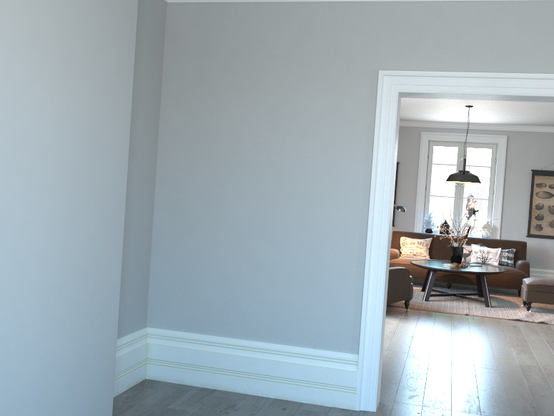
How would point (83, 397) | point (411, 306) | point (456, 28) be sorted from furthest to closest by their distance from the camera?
point (411, 306) > point (456, 28) > point (83, 397)

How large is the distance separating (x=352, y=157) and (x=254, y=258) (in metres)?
0.95

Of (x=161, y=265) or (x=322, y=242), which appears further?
(x=161, y=265)

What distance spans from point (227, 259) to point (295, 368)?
2.83ft

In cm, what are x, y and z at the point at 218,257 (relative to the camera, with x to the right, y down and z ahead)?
(-40, 34, 440)

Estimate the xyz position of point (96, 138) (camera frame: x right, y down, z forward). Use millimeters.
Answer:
(-914, -351, 3230)

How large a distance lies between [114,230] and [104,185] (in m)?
0.27

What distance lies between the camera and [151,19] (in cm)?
427

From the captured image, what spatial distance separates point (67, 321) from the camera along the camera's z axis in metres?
3.11

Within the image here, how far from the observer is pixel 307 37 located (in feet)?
13.8

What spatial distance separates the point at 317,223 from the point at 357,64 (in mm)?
1074

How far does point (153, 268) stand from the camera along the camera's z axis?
4.53 meters

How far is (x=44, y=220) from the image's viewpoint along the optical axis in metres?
2.88

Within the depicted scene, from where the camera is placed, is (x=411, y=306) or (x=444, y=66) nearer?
(x=444, y=66)

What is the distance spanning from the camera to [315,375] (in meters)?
4.18

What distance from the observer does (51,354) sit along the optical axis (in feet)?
9.85

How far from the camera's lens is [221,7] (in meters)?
4.37

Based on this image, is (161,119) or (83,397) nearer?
(83,397)

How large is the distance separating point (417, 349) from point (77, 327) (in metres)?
3.60

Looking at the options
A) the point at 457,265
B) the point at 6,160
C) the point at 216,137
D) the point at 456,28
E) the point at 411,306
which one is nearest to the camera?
the point at 6,160

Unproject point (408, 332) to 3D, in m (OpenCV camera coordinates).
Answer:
(1.37, 1.29, 6.57)

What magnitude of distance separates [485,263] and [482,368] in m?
4.85

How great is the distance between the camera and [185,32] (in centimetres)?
444
